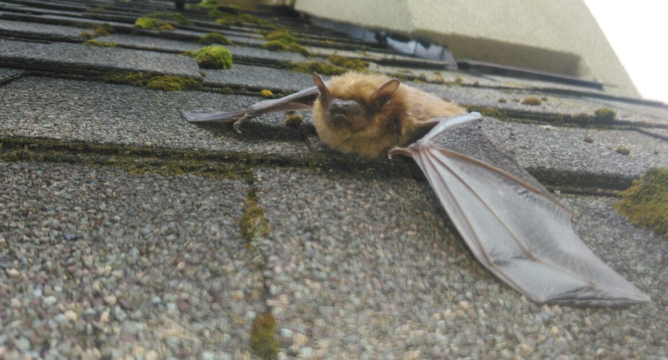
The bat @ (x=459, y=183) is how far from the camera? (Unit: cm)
Roughly 19 centimeters from the viewpoint.
